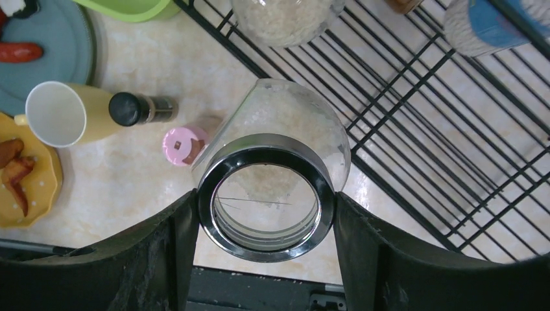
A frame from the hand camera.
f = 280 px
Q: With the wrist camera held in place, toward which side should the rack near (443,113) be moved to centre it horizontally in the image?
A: Left
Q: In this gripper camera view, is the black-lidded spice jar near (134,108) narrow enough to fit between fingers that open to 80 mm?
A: Yes
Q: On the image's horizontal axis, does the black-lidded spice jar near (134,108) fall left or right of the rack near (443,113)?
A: Left
